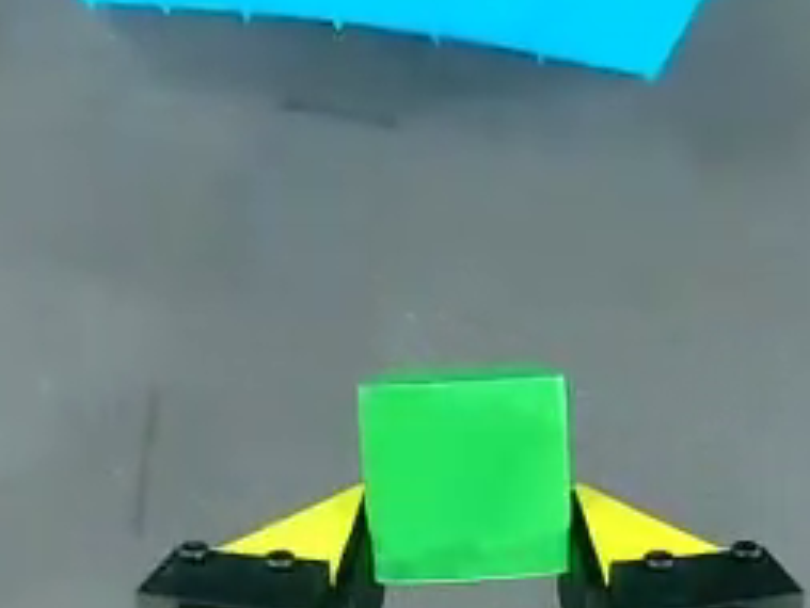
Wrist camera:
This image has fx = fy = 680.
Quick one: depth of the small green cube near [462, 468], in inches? Roughly 4.0 in from the viewpoint.
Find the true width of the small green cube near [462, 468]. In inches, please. Something like 1.3 in.
